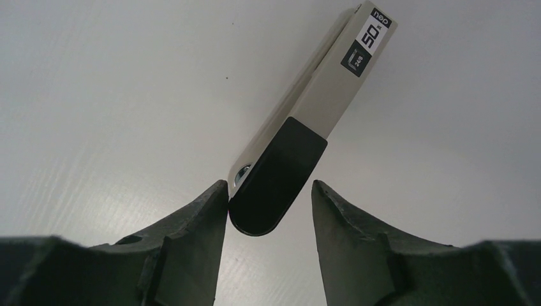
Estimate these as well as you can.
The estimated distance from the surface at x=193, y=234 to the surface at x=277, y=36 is fifteen centimetres.
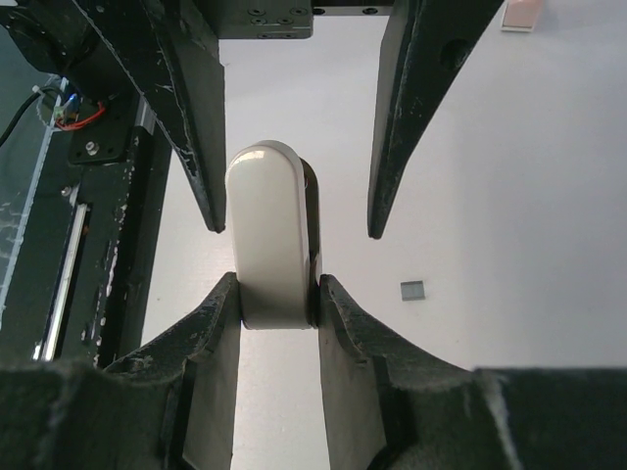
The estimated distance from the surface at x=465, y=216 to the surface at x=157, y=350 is thirty centimetres.
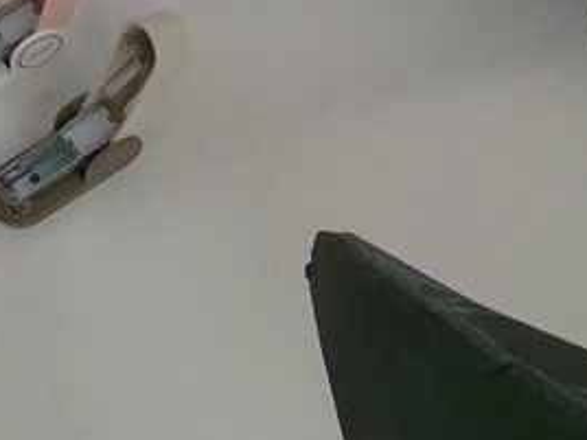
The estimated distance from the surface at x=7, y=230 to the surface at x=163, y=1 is twelve centimetres.
